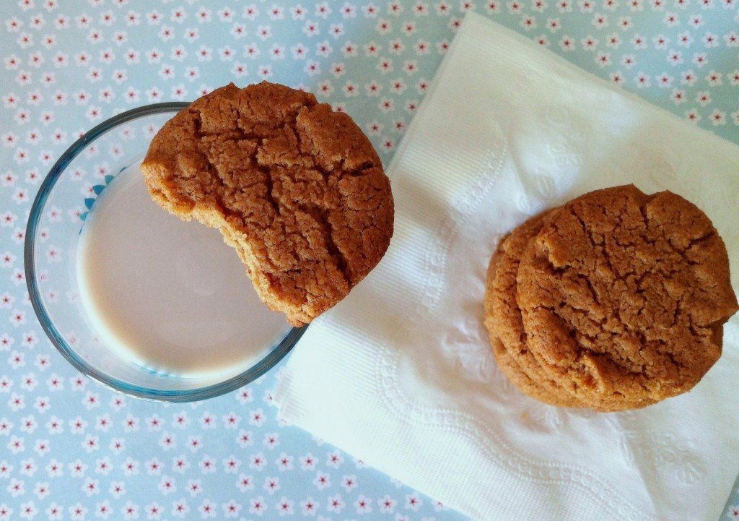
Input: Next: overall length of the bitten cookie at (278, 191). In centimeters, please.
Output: 5.9 cm
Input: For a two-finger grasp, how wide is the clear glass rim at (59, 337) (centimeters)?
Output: 7.3 cm
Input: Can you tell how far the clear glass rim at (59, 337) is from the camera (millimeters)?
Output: 233 mm
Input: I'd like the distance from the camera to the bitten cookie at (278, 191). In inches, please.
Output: 8.1 in
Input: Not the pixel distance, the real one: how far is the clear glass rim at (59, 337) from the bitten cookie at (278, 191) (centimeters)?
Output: 7.8 cm
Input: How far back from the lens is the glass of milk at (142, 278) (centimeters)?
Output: 23.3 cm
